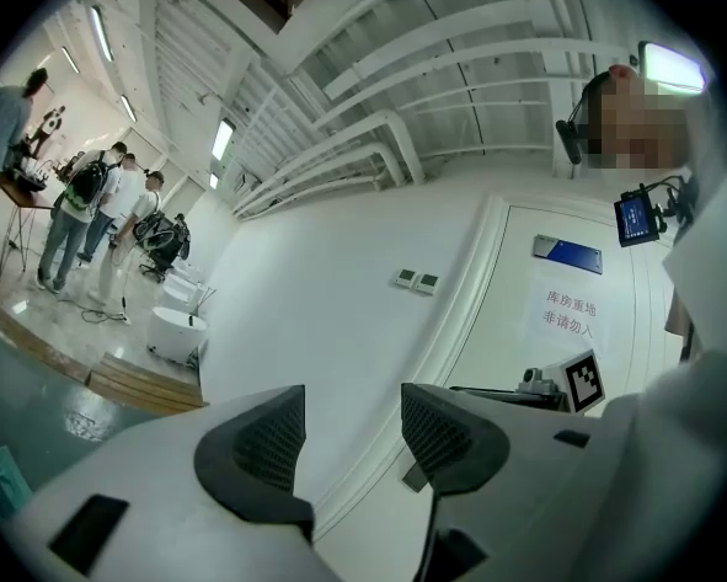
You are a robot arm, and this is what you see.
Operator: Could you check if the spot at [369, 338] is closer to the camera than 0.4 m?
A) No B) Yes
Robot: A
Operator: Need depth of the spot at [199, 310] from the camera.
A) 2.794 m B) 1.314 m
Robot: A
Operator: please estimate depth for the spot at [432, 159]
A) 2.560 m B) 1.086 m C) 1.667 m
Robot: B
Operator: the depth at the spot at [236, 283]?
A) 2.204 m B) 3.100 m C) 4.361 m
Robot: A
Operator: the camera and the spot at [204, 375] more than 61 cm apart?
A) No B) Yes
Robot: B
